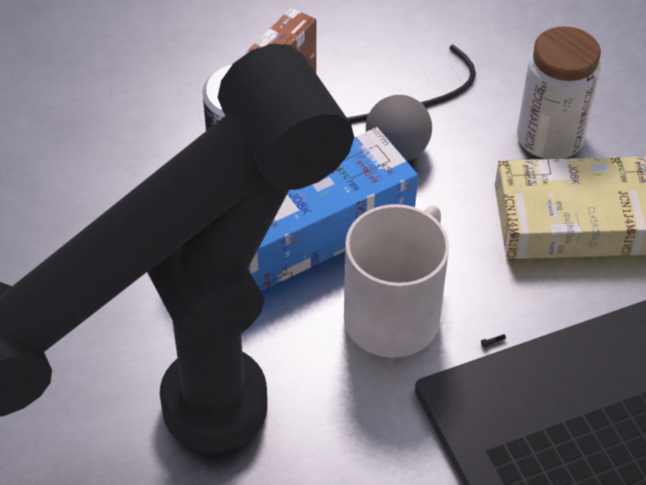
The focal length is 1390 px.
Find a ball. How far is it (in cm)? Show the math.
Pixel: (402, 124)
Edges: (376, 104), (428, 142)
Size in pixels = √((428 − 376)² + (142 − 104)²) = 64 px
Real size ≈ 6.3 cm
Distance = focal length × real size / size in pixels = 1390 × 6.3 / 64 = 136.8 cm
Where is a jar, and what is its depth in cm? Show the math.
Pixel: (559, 92)
Edges: (545, 157), (571, 27)
Size in pixels = √((571 − 545)² + (157 − 27)²) = 133 px
Real size ≈ 13.4 cm
Distance = focal length × real size / size in pixels = 1390 × 13.4 / 133 = 140.0 cm
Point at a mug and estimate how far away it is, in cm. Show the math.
Pixel: (396, 259)
Edges: (393, 357), (398, 205)
Size in pixels = √((398 − 393)² + (357 − 205)²) = 152 px
Real size ≈ 13.7 cm
Distance = focal length × real size / size in pixels = 1390 × 13.7 / 152 = 125.3 cm
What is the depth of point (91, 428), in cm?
119.9
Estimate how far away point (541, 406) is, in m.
1.203
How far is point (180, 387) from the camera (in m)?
1.185
